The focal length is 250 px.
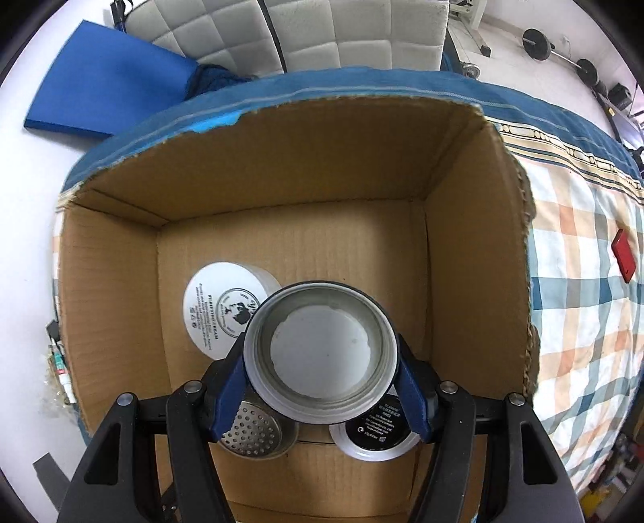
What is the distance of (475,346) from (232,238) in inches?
7.19

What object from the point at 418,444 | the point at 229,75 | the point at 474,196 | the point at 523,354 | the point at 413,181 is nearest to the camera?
the point at 523,354

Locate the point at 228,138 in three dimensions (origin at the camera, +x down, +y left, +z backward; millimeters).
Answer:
(-60, 41, -94)

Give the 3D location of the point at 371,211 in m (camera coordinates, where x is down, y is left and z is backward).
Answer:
(-0.045, -0.038, -0.176)

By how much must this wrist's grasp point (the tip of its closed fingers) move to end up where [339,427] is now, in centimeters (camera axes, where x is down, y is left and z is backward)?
(7.3, -1.3, -2.2)

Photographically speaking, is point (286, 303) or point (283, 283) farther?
point (283, 283)

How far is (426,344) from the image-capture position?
0.549 ft

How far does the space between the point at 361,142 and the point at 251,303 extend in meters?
0.110

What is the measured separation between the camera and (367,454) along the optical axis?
146 mm

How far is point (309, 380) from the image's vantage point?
0.097 m

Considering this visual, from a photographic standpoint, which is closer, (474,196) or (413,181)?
(474,196)

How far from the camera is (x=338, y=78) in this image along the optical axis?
0.590 ft

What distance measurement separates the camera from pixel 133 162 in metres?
0.095

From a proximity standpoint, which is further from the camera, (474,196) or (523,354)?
(474,196)

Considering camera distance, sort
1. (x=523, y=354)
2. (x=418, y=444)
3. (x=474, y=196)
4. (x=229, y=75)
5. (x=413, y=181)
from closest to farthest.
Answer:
(x=523, y=354) < (x=474, y=196) < (x=413, y=181) < (x=418, y=444) < (x=229, y=75)

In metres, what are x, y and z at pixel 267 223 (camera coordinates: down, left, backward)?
(-0.038, 0.040, -0.186)

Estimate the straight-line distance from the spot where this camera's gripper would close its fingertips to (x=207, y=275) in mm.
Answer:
85

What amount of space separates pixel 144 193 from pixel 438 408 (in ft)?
0.640

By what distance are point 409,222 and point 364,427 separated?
152mm

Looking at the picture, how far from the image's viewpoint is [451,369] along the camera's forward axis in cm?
12.6

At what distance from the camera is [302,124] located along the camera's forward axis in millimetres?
90

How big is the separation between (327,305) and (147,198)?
148 mm

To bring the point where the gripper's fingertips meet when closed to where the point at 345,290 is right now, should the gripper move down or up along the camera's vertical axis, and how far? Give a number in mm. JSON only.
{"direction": "up", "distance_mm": 30}

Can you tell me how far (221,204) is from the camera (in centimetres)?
17.4

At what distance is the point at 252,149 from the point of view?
0.346ft

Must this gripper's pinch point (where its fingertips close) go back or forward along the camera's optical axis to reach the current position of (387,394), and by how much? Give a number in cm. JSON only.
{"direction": "forward", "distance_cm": 2.0}

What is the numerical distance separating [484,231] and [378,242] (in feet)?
0.294
